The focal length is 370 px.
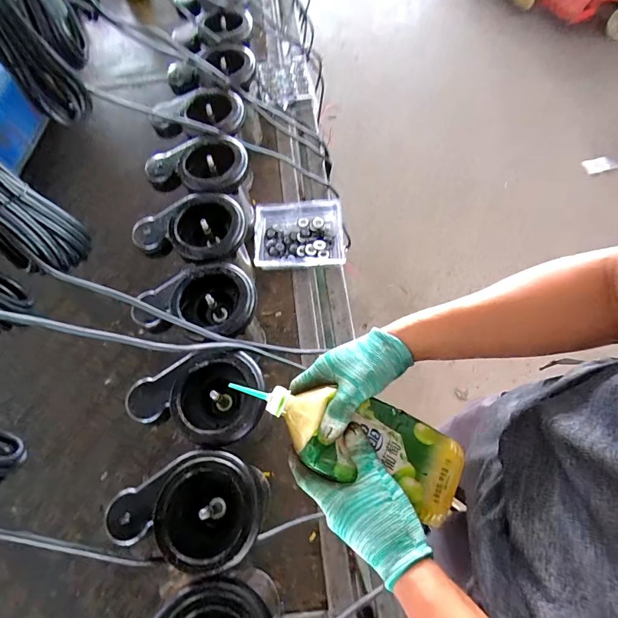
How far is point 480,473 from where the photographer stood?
1.588 feet

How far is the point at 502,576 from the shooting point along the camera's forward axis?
41.2cm

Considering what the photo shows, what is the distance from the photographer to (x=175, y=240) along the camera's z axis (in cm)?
54.0

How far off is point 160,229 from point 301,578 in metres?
0.552

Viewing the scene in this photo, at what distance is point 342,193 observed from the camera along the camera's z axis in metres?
1.743

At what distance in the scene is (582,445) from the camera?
0.282 meters

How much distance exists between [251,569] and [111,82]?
117.5 centimetres

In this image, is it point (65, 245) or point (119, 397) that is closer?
point (65, 245)

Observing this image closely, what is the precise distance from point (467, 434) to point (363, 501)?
0.394m

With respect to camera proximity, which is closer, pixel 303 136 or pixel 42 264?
pixel 42 264

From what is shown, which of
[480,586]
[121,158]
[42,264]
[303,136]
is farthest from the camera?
[121,158]

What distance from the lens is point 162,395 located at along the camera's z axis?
1.546 ft

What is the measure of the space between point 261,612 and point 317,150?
783 mm

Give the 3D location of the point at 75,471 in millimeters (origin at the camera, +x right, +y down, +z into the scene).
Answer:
(-377, 263, 592)

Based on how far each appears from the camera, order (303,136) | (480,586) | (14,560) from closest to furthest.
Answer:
1. (480,586)
2. (14,560)
3. (303,136)

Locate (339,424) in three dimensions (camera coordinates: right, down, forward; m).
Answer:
(0.031, 0.119, 0.377)

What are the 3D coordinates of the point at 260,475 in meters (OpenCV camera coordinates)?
(-0.074, 0.257, 0.566)

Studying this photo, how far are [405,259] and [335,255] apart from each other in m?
1.096

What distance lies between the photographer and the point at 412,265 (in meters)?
1.734

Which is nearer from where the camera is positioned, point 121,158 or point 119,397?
point 119,397

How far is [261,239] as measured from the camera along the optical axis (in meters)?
0.725

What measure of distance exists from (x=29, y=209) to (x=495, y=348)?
485mm

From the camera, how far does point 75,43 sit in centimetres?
50.1
